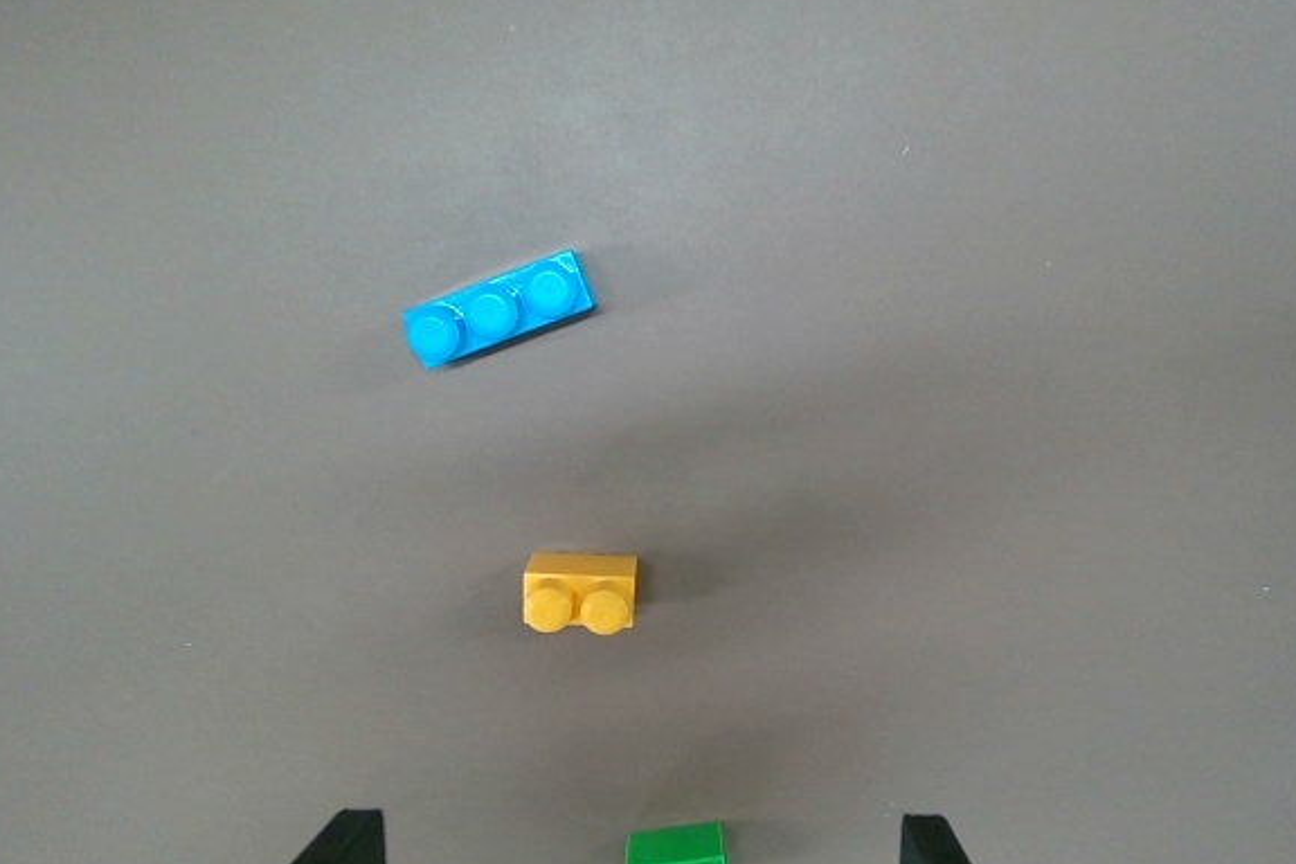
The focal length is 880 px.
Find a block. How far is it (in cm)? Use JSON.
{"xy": [511, 307], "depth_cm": 43.8}
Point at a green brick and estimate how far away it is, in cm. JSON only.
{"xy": [678, 862], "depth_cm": 54.2}
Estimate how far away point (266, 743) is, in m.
0.548
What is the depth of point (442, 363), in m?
0.451
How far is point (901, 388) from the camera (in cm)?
50.9
